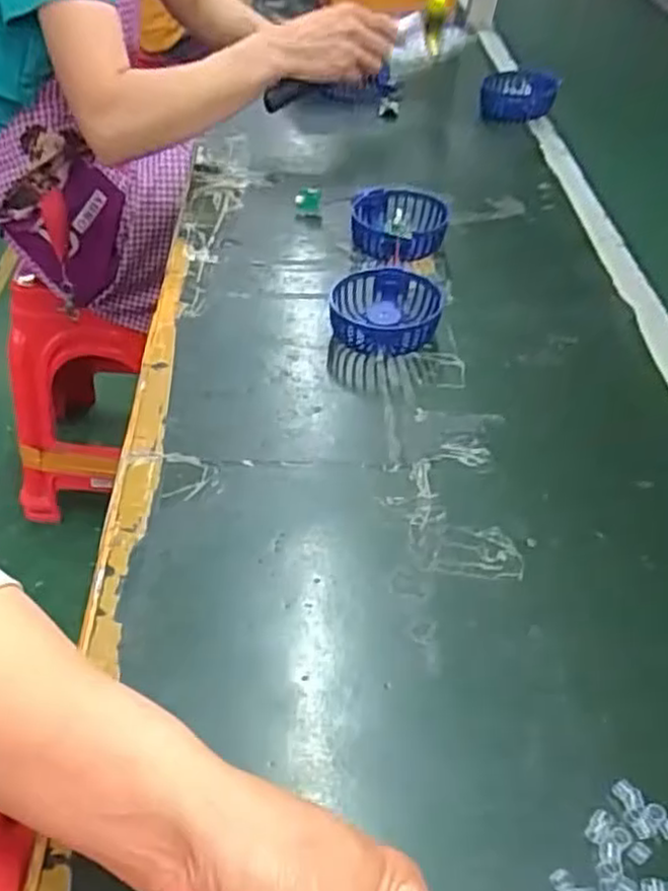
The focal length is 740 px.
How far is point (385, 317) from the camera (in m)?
0.597
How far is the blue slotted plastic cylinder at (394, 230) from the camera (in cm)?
70.2
